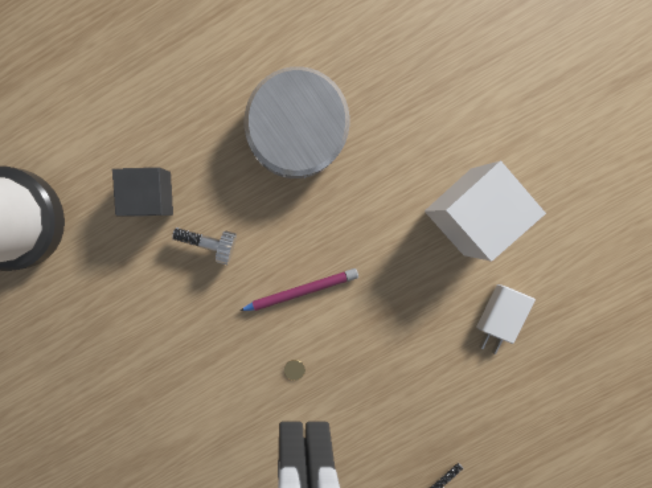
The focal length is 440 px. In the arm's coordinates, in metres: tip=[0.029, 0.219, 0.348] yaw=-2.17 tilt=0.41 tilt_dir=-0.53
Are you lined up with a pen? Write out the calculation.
Pen: at (302, 290)
Where the gripper would land: (290, 291)
Gap right in the picture ≈ 0.010 m
Gap up in the picture ≈ 0.001 m
Picture right, in the arm's axes = (cos(yaw), sin(yaw)) = (cos(-2.17), sin(-2.17)) = (-0.564, -0.826)
Picture up, in the arm's axes = (-sin(yaw), cos(yaw)) = (0.826, -0.564)
Move = gap right · picture right + gap up · picture up = 0.010 · (-0.564, -0.826) + 0.001 · (0.826, -0.564) = (-0.005, -0.009) m
New position = tip + move = (0.029, 0.219) + (-0.005, -0.009) = (0.024, 0.210) m
Distance to move = √((-0.005)² + (-0.009)²) = 0.010 m
Lined up (within 0.02 m)? 0.010 < 0.02, so yes
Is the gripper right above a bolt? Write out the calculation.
Bolt: at (209, 242)
Where the gripper would land: (290, 291)
Gap right in the picture ≈ -0.070 m
Gap up in the picture ≈ 0.043 m
Picture right, in the arm's axes = (cos(yaw), sin(yaw)) = (cos(-2.17), sin(-2.17)) = (-0.564, -0.826)
Picture up, in the arm's axes = (-sin(yaw), cos(yaw)) = (0.826, -0.564)
Move = gap right · picture right + gap up · picture up = -0.070 · (-0.564, -0.826) + 0.043 · (0.826, -0.564) = (0.075, 0.034) m
New position = tip + move = (0.029, 0.219) + (0.075, 0.034) = (0.104, 0.253) m
Distance to move = √(0.075² + 0.034²) = 0.082 m
Lined up (within 0.02 m)? 0.082 ≥ 0.02, so no
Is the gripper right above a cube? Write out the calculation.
Cube: at (142, 192)
Where the gripper would land: (290, 291)
Gap right in the picture ≈ -0.121 m
Gap up in the picture ≈ 0.083 m
Picture right, in the arm's axes = (cos(yaw), sin(yaw)) = (cos(-2.17), sin(-2.17)) = (-0.564, -0.826)
Picture up, in the arm's axes = (-sin(yaw), cos(yaw)) = (0.826, -0.564)
Move = gap right · picture right + gap up · picture up = -0.121 · (-0.564, -0.826) + 0.083 · (0.826, -0.564) = (0.137, 0.053) m
New position = tip + move = (0.029, 0.219) + (0.137, 0.053) = (0.166, 0.272) m
Distance to move = √(0.137² + 0.053²) = 0.147 m
Lined up (within 0.02 m)? 0.147 ≥ 0.02, so no
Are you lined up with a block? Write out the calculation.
Block: at (484, 210)
Where the gripper would land: (290, 291)
Gap right in the picture ≈ 0.147 m
Gap up in the picture ≈ 0.072 m
Picture right, in the arm's axes = (cos(yaw), sin(yaw)) = (cos(-2.17), sin(-2.17)) = (-0.564, -0.826)
Picture up, in the arm's axes = (-sin(yaw), cos(yaw)) = (0.826, -0.564)
Move = gap right · picture right + gap up · picture up = 0.147 · (-0.564, -0.826) + 0.072 · (0.826, -0.564) = (-0.023, -0.162) m
New position = tip + move = (0.029, 0.219) + (-0.023, -0.162) = (0.006, 0.057) m
Distance to move = √((-0.023)² + (-0.162)²) = 0.164 m
Lined up (within 0.02 m)? 0.164 ≥ 0.02, so no
